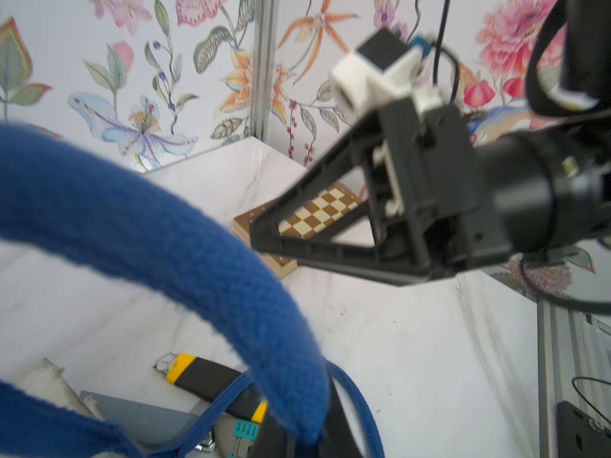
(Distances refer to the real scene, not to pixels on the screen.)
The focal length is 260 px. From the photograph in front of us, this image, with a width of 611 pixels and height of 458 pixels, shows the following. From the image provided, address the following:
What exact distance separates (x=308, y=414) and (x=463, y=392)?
0.366m

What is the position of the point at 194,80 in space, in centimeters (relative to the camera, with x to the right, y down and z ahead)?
(-23.5, -29.4, 54.8)

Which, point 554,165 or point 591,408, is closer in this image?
point 554,165

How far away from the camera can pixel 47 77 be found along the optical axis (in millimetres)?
375

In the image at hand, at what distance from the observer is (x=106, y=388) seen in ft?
0.881

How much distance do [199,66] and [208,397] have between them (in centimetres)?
56.4

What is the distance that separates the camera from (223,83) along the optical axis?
0.601 m

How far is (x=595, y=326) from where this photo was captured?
459 millimetres

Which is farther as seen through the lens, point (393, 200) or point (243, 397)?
point (243, 397)

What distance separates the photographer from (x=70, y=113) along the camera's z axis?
1.363ft

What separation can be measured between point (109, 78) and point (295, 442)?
569mm

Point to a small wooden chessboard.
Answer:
(320, 217)

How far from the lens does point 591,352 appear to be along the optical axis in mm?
419

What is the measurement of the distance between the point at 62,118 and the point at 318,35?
18.97 inches

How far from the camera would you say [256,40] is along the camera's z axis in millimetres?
600

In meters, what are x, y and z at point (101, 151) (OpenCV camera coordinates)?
(-0.374, -0.134, 0.477)

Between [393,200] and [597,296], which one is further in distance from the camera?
[597,296]

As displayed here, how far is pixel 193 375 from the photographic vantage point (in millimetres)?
279
